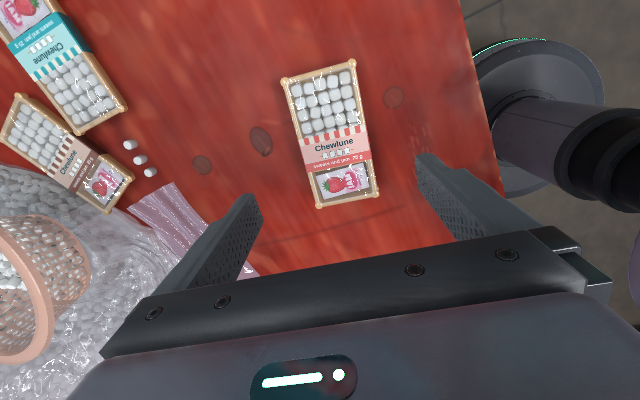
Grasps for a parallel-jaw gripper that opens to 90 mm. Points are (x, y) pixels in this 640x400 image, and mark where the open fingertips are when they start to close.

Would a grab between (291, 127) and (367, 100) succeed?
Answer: Yes

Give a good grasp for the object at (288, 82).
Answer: [[293, 146], [375, 127]]

